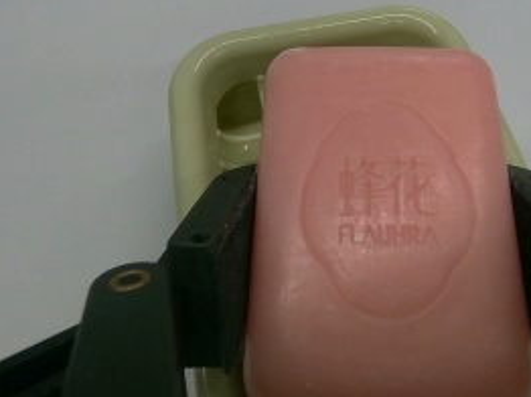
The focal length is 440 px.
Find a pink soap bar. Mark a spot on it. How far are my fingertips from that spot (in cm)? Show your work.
Where the fingertips would meet: pixel (368, 201), depth ≈ 11.4 cm
Pink soap bar: pixel (388, 329), depth ≈ 6.9 cm
Ahead = object depth − fingertip depth = 6.9 − 11.4 = -4.5 cm
Right of the fingertips ≈ -0.1 cm
Down from the fingertips ≈ 1.7 cm
Total distance = √(ahead² + right² + down²) = √((-4.5)² + (-0.1)² + 1.7²) = 4.8 cm
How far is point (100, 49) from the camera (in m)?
0.163
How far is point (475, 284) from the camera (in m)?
0.071
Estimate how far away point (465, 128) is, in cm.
8.0
